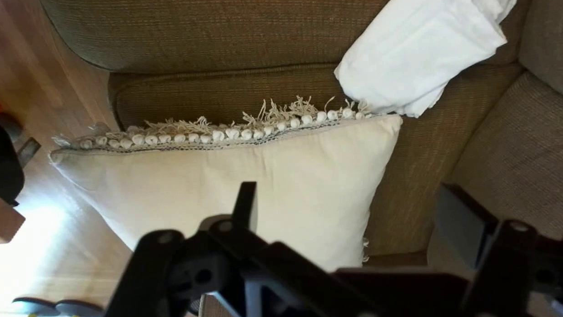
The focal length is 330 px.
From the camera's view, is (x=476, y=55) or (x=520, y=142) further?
(x=520, y=142)

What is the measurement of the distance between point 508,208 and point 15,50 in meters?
1.410

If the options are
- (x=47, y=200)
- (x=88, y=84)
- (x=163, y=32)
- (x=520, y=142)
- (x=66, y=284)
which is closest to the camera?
(x=163, y=32)

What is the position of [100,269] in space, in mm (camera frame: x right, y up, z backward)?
(-1298, -795, -2388)

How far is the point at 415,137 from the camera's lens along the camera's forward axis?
0.502m

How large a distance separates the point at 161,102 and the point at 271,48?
5.40 inches

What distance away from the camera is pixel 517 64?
45.0cm

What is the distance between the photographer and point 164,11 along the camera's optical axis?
0.303m

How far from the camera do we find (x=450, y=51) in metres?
0.321

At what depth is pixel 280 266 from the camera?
0.088 meters

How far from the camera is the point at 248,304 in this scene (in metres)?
0.098

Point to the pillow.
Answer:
(185,177)

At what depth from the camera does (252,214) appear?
133 mm

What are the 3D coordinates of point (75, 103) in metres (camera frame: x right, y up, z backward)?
(-0.770, 0.204, -1.248)

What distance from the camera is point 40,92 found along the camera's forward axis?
1214mm

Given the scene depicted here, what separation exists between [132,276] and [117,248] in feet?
7.746

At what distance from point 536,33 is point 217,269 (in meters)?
0.450
